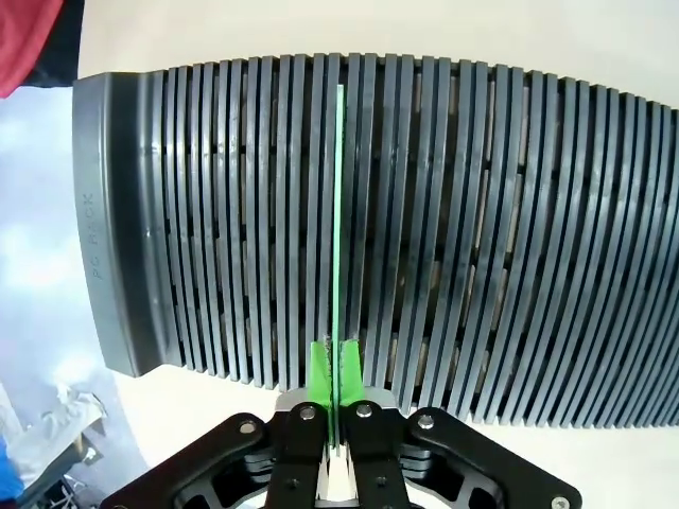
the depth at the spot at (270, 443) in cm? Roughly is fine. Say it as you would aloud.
Ten centimetres
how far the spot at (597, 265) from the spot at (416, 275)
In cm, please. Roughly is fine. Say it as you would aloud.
Nine centimetres
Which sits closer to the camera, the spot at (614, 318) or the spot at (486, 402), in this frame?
The spot at (614, 318)
